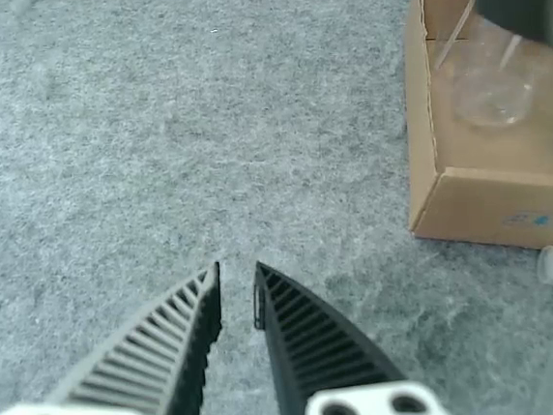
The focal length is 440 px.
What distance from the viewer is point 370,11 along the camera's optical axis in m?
0.32

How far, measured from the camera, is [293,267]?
0.713 ft

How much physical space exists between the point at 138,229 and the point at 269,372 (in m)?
0.10

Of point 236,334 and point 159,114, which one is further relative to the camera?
point 159,114

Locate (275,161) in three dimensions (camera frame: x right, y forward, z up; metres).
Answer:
(-0.001, 0.252, 0.027)

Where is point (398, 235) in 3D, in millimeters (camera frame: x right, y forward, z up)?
(62, 222, -14)

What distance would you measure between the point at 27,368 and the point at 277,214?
14.1 cm

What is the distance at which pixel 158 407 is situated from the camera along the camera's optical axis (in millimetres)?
77

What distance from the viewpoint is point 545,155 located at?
23.8 centimetres

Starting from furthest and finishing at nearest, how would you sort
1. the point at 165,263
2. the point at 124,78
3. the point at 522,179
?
the point at 124,78, the point at 165,263, the point at 522,179

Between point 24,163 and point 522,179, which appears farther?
point 24,163

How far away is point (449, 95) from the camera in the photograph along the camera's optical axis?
10.42 inches

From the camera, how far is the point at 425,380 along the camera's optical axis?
0.19 m

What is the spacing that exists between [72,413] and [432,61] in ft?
0.92

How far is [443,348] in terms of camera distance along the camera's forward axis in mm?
193

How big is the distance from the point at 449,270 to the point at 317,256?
2.46 inches

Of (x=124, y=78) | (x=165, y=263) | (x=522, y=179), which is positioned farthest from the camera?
(x=124, y=78)

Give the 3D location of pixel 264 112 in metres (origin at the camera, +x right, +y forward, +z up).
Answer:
(-0.008, 0.273, 0.060)

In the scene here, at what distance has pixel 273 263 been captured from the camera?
0.22 metres

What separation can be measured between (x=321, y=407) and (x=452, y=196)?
0.14m

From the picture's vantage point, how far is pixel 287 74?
28.9cm

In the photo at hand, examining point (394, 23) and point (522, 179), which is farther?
point (394, 23)

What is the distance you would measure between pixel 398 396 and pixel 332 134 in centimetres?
19.9
